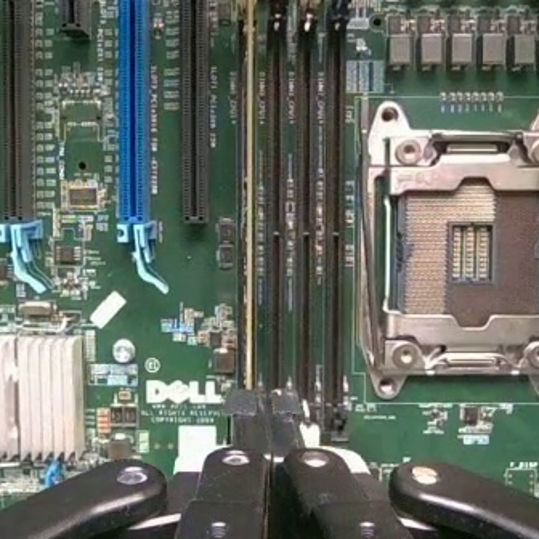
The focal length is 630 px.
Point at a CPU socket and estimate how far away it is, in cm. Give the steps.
Position in the image: (469, 262)
Edges: (469, 373), (471, 131)
Span in pixels = sqrt((471 - 469)^2 + (373 - 131)^2) = 242 px
Physical span ≈ 8.3 cm
Depth = focal length * physical span / span in pixels = 630 * 8.3 / 242 = 21.6 cm
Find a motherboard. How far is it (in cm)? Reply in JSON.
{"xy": [262, 89], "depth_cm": 21.8}
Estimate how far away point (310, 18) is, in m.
0.207
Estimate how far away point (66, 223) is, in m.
0.223
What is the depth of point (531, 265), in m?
0.217
